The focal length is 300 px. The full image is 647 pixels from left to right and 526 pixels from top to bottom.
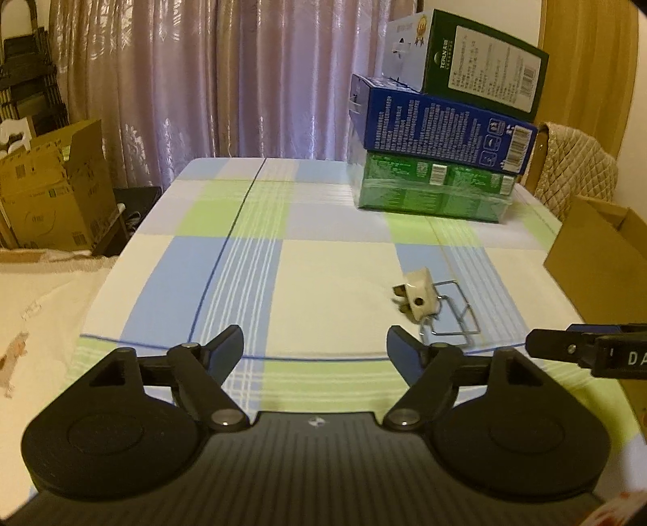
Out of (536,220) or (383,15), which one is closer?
(536,220)

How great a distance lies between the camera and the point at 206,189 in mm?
470

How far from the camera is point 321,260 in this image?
1.162ft

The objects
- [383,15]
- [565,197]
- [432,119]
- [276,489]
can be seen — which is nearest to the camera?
[276,489]

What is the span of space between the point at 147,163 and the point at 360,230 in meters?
1.41

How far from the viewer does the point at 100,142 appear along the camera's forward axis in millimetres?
796

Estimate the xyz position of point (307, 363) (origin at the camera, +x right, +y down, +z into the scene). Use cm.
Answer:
(-0.8, 9.0, 24.8)

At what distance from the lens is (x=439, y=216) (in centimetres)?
45.7

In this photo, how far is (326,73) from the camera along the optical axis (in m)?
1.14

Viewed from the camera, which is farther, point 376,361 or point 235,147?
point 235,147

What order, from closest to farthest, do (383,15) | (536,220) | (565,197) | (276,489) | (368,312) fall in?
(276,489) → (368,312) → (536,220) → (565,197) → (383,15)

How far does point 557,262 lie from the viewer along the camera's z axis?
0.34 m

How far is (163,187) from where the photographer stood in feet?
4.70

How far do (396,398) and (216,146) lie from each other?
1359 mm

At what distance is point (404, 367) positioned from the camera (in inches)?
4.69

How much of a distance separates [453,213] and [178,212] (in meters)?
0.43

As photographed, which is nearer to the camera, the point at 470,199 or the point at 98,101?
the point at 470,199

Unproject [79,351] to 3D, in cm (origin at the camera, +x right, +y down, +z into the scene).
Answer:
(-23.4, 9.2, 21.9)

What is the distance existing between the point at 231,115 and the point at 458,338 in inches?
49.92

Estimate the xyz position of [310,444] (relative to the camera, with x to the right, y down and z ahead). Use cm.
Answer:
(-0.1, 3.8, 5.2)

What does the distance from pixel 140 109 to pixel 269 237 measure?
1.30 metres

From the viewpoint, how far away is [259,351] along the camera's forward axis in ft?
0.83

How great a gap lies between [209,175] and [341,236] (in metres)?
0.28
